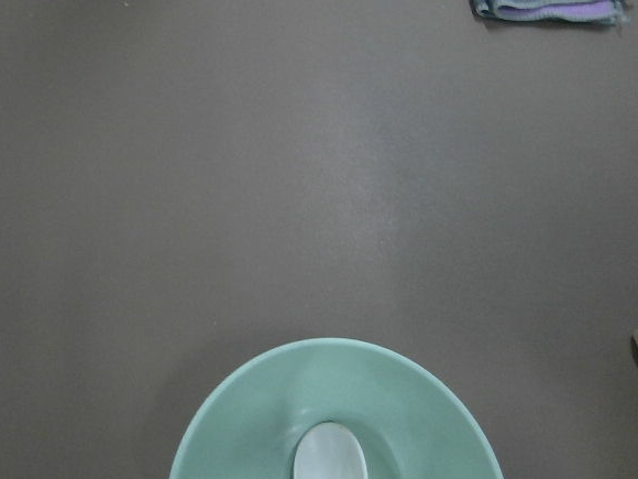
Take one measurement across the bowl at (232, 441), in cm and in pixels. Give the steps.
True size ~ 12.3 cm
Edges: (185, 433), (483, 433)
Size in pixels = 483 - 185 = 298 px
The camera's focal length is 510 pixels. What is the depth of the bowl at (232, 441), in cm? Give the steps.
Distance = focal length * true size / size in pixels = 510 * 12.3 / 298 = 21.1 cm
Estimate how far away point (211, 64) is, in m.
0.37
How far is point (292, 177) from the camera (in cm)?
33.0
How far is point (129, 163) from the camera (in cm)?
33.0
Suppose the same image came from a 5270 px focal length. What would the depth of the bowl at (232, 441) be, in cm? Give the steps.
Distance = focal length * true size / size in pixels = 5270 * 12.3 / 298 = 217.5 cm
